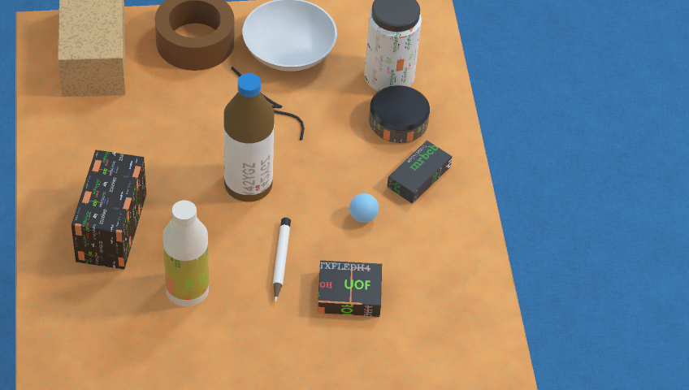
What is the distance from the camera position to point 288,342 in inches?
87.36

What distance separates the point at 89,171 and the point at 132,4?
1.661m

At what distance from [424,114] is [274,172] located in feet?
0.749

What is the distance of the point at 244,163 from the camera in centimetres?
229.6

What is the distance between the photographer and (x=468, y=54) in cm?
383.6

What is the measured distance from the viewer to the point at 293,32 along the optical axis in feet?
8.393

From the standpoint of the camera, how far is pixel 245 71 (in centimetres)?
250.9

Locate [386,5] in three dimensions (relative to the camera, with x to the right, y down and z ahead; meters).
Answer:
(0.058, -0.264, 2.406)

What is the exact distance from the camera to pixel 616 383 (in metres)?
3.312

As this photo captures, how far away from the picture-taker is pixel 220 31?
8.175 feet

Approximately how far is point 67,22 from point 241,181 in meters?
0.361

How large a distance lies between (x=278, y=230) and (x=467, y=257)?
0.845 feet

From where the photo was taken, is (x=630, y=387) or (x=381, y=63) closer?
(x=381, y=63)

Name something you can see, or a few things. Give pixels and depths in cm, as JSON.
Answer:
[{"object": "can", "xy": [399, 114], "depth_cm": 242.6}]

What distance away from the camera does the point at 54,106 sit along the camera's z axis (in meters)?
2.451

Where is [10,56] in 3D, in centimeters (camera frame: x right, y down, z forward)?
(-72.9, -30.2, 376.5)

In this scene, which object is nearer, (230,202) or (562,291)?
(230,202)
